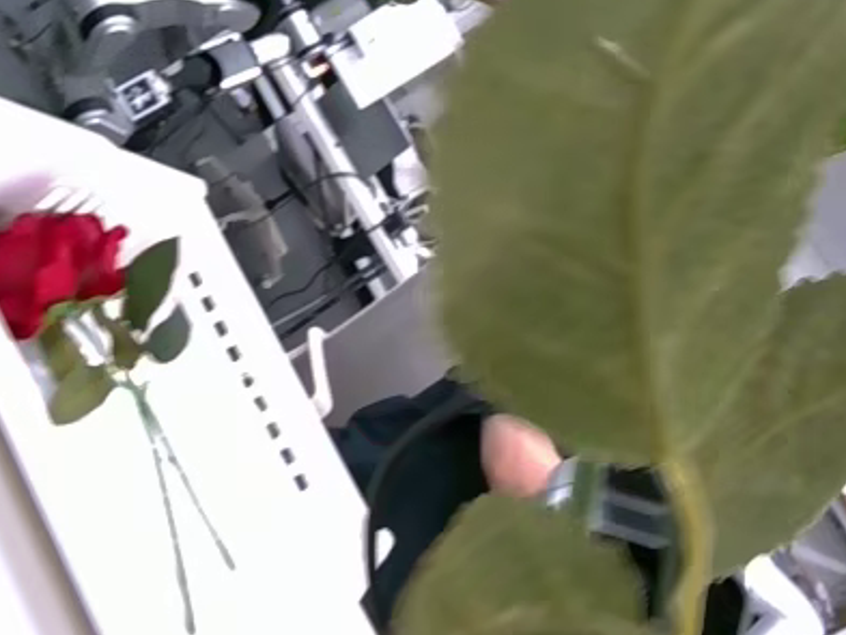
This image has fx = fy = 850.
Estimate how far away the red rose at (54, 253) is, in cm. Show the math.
Physical size ≈ 6.5 cm
Edge pixels: (35, 213), (77, 298)
Size in pixels = √((77 − 35)² + (298 − 213)²) = 95 px
Distance = focal length × physical size / size in pixels = 850 × 6.5 / 95 = 58.2 cm
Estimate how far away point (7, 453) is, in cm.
52.1
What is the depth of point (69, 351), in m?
0.587
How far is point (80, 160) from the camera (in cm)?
58.8
